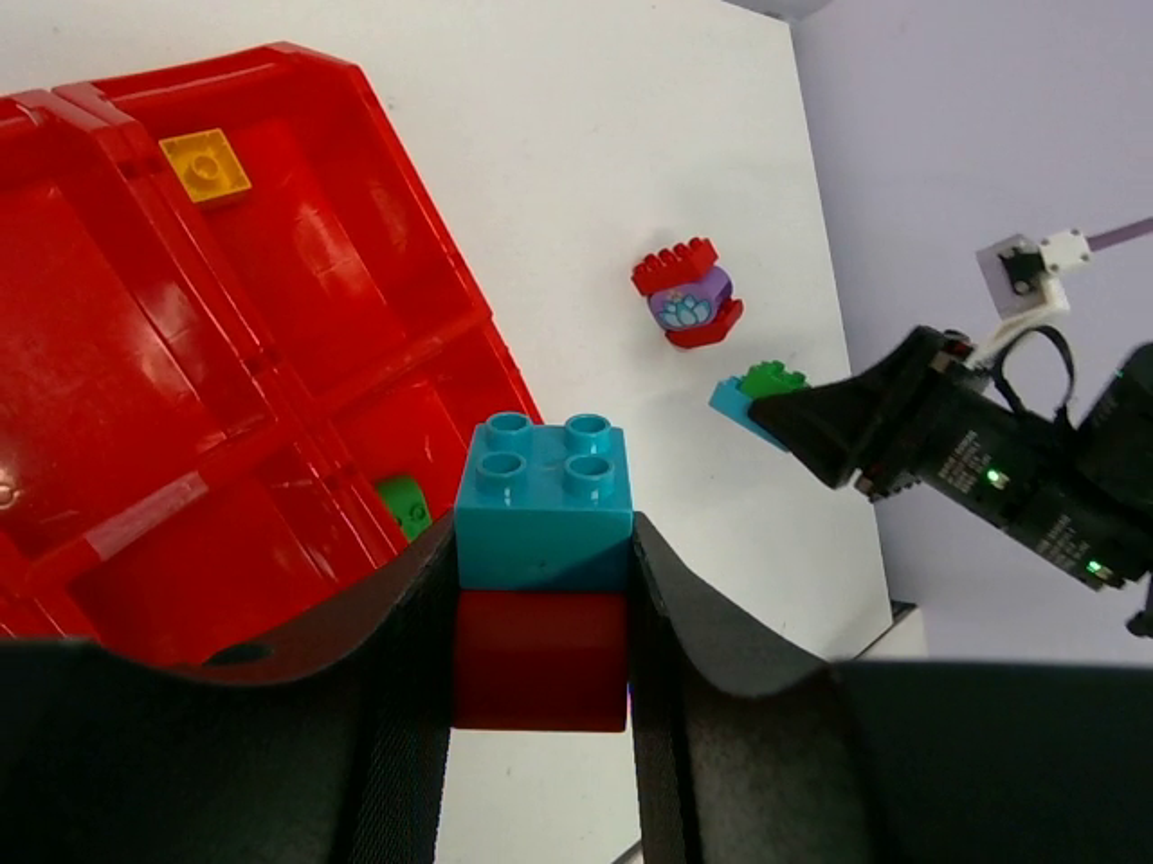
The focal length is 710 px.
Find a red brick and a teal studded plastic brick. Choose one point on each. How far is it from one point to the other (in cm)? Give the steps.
Red brick: at (537, 663), depth ≈ 11.9 cm
Teal studded plastic brick: at (541, 513), depth ≈ 12.1 cm
Offset across the image ≈ 2.5 cm
Depth offset = 12.1 − 11.9 = 0.2 cm
Distance = √(offset across the image² + depth offset²) = √(2.5² + 0.2²) = 2.5 cm
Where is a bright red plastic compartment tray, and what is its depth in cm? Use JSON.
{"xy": [271, 108], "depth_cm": 37.4}
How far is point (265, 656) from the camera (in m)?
0.074
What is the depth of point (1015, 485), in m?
0.348
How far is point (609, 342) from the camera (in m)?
0.556
